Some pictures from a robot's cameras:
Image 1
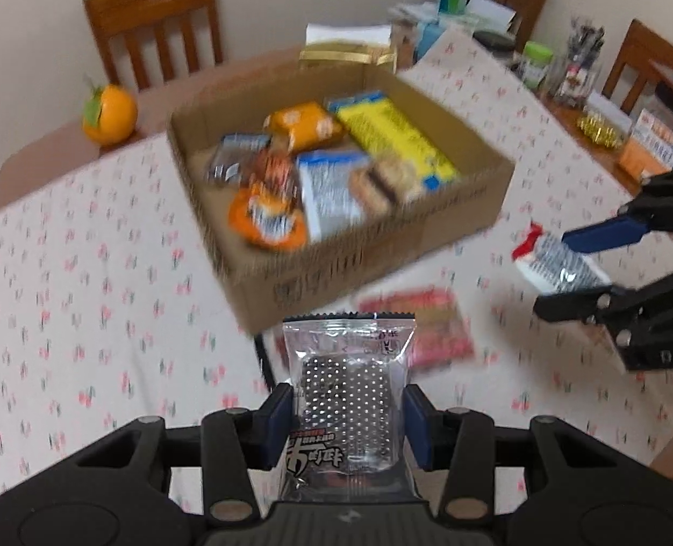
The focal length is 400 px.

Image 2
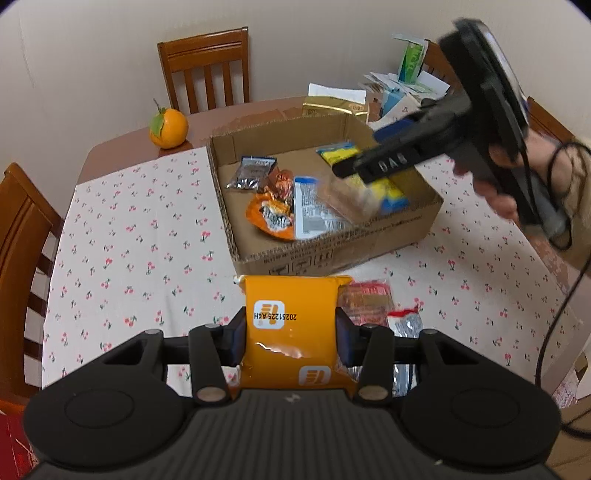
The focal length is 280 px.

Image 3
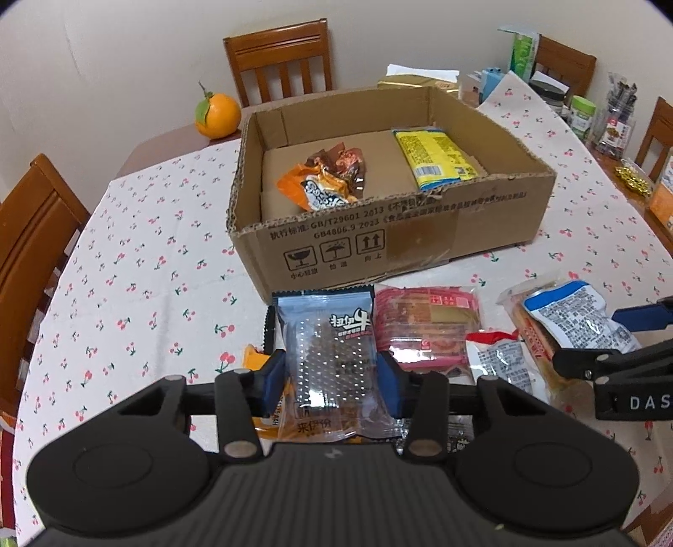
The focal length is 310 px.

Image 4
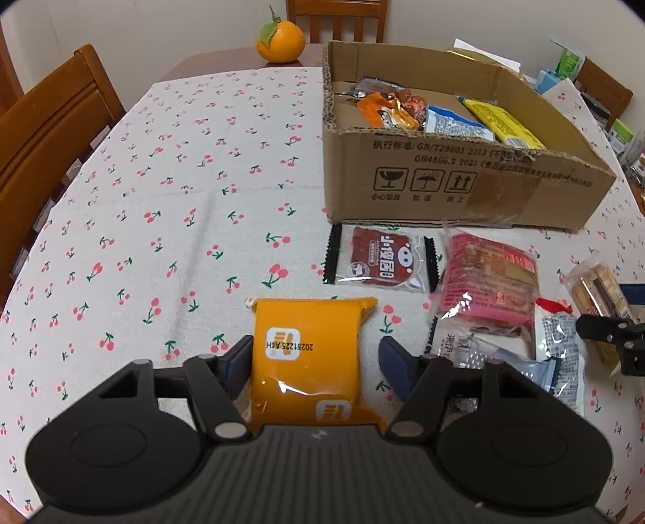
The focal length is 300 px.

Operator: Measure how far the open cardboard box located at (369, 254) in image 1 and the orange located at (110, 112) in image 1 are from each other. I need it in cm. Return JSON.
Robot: {"result_cm": 39.6}
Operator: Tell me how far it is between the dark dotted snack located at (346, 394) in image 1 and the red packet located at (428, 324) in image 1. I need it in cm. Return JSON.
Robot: {"result_cm": 14.9}
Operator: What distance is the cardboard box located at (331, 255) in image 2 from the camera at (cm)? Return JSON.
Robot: {"result_cm": 28.5}
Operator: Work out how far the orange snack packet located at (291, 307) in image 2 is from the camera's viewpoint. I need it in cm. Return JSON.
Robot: {"result_cm": 13.5}
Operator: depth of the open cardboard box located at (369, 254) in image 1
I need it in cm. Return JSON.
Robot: {"result_cm": 29.0}
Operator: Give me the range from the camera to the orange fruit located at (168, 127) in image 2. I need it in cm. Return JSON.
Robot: {"result_cm": 44.3}
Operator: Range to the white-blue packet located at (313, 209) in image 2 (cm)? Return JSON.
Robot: {"result_cm": 34.6}
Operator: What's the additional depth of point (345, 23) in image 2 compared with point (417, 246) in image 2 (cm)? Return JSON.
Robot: {"result_cm": 63.7}
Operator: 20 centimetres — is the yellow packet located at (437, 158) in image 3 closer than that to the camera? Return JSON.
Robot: {"result": false}
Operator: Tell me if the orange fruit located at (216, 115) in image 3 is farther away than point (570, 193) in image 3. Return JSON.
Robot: {"result": true}
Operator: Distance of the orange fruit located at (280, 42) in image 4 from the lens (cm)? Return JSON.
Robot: {"result_cm": 36.6}
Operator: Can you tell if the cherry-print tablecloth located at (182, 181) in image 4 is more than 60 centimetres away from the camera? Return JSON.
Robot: {"result": false}
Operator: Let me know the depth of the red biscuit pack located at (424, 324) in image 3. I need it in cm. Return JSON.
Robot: {"result_cm": 19.3}
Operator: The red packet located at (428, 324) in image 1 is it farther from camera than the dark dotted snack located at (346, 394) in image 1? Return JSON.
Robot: {"result": true}
